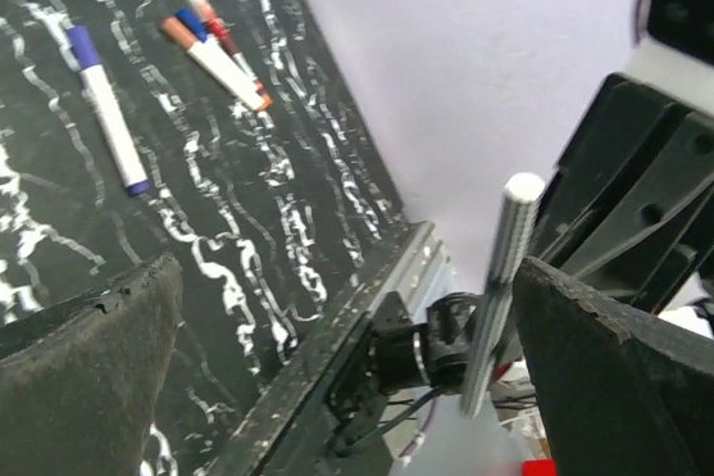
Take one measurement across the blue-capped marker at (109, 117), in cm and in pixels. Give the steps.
True span ≈ 12.4 cm
Endpoints: (72, 27), (140, 193)
Span in pixels = √((140 − 72)² + (193 − 27)²) = 179 px
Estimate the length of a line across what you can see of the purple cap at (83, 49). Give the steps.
True span ≈ 3.1 cm
Endpoints: (73, 26), (91, 67)
Span in pixels = √((91 − 73)² + (67 − 26)²) = 45 px
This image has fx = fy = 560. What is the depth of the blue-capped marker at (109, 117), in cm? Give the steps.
Depth = focal length × true span ÷ span in pixels = 560 × 12.4 ÷ 179 = 38.8 cm
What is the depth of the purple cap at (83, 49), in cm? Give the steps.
Depth = focal length × true span ÷ span in pixels = 560 × 3.1 ÷ 45 = 38.6 cm
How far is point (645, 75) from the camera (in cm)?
23.0
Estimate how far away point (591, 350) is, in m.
0.099
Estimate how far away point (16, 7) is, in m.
0.356
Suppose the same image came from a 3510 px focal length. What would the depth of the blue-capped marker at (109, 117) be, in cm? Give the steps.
Depth = focal length × true span ÷ span in pixels = 3510 × 12.4 ÷ 179 = 243.2 cm
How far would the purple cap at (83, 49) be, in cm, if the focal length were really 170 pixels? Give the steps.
Depth = focal length × true span ÷ span in pixels = 170 × 3.1 ÷ 45 = 11.7 cm
